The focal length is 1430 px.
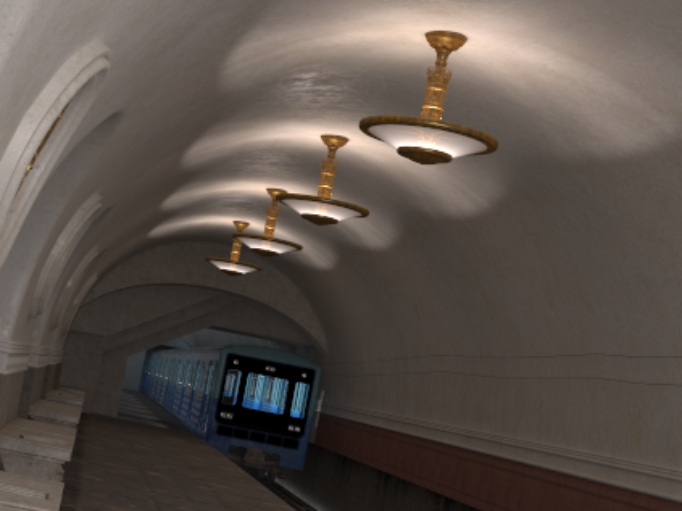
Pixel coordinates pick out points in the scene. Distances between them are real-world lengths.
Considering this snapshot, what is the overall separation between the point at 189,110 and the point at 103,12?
5886mm

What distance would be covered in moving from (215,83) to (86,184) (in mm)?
1267

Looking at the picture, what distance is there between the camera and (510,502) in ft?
54.3

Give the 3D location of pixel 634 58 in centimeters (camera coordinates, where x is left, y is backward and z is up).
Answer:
(-191, -980, 129)

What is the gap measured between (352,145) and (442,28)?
5.30 m

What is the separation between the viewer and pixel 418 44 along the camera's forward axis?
36.0 feet

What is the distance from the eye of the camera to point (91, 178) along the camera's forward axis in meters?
10.9

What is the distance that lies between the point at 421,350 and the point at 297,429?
30.0 ft

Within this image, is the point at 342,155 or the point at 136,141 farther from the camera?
the point at 342,155

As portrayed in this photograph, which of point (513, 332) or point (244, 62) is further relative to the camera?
point (513, 332)

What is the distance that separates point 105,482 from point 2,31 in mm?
10211

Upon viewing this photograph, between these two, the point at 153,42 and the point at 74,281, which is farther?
the point at 74,281

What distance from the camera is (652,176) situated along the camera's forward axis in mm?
11315

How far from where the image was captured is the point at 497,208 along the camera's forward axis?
1497 centimetres

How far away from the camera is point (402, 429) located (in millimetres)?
22552

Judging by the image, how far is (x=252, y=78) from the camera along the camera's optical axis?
1156cm

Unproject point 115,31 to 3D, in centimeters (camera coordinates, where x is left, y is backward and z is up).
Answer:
(105, -660, 104)

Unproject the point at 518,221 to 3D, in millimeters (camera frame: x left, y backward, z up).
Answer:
(-1756, -14744, 337)

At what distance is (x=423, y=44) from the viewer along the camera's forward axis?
36.0ft

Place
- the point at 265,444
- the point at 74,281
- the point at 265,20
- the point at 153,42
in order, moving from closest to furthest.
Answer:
1. the point at 153,42
2. the point at 265,20
3. the point at 74,281
4. the point at 265,444

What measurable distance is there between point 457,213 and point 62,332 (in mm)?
9784

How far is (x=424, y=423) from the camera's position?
21.1 metres

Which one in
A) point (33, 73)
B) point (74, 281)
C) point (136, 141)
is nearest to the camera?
point (33, 73)
